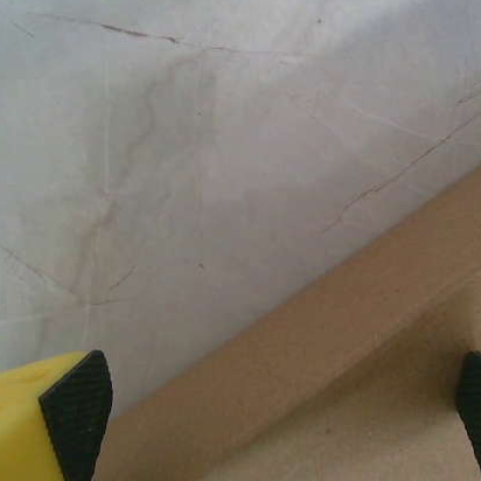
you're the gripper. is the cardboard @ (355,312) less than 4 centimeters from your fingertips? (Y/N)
Y
